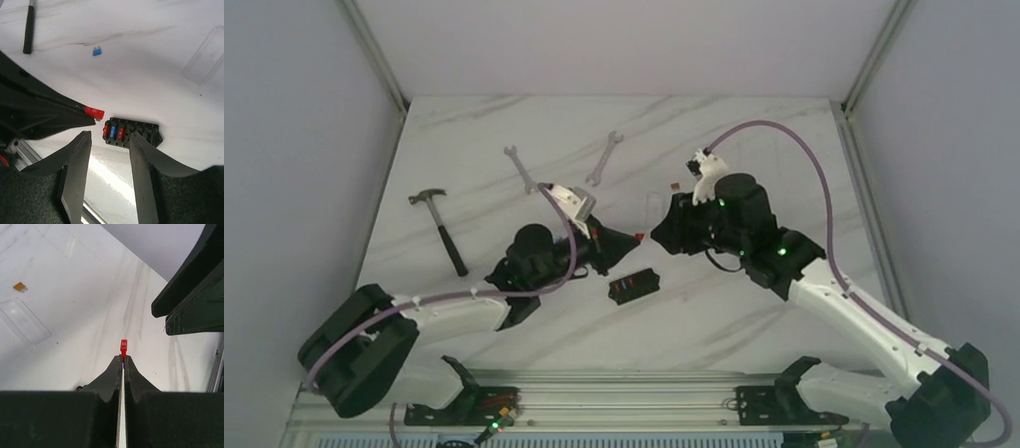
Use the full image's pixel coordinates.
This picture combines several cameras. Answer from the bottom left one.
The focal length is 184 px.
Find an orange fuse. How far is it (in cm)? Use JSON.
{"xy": [19, 286], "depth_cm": 34.7}
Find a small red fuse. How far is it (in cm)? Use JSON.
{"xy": [124, 347], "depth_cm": 14.4}
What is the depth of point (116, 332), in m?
0.389
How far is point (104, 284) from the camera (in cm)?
46.5
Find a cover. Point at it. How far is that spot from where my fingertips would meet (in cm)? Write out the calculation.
Where the fingertips would meet: pixel (115, 358), depth ≈ 15.0 cm
Cover: pixel (21, 320), depth ≈ 31.0 cm
Forward = object depth - fingertip depth = 31.0 - 15.0 = 16.0 cm
Right of the fingertips ≈ -16.7 cm
Down from the fingertips ≈ -4.5 cm
Total distance = √(forward² + right² + down²) = √(16.0² + (-16.7)² + (-4.5)²) = 23.6 cm
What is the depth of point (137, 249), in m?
0.652
